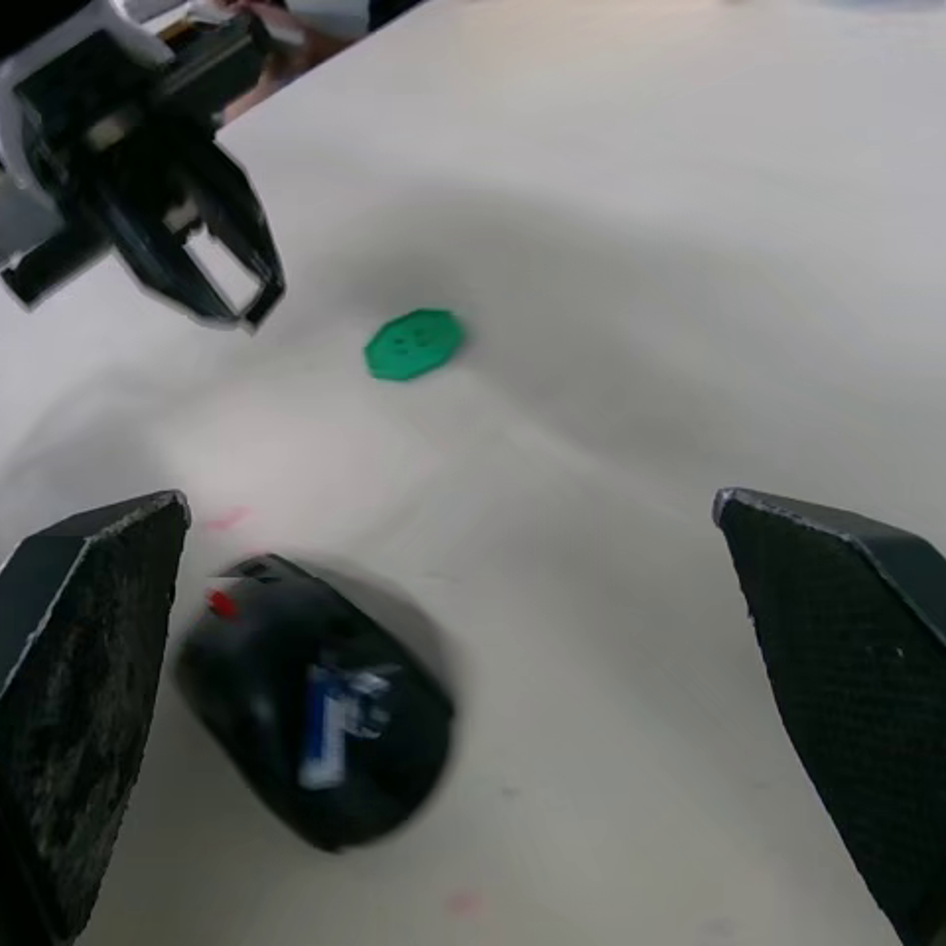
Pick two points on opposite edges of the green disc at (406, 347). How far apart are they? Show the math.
Actual size: about 4.7 cm
Edges: (366, 368), (460, 321)
Size in the image = sqrt((460 - 366)^2 + (368 - 321)^2) = 105 px
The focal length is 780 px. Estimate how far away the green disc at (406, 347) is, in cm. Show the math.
Distance from the camera = focal length * actual size / size in the image = 780 * 4.7 / 105 = 34.9 cm
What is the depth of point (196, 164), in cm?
23.0
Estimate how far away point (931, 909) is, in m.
0.064
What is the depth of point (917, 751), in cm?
6.5
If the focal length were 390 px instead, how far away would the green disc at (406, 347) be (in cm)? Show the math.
Distance from the camera = focal length * actual size / size in the image = 390 * 4.7 / 105 = 17.5 cm
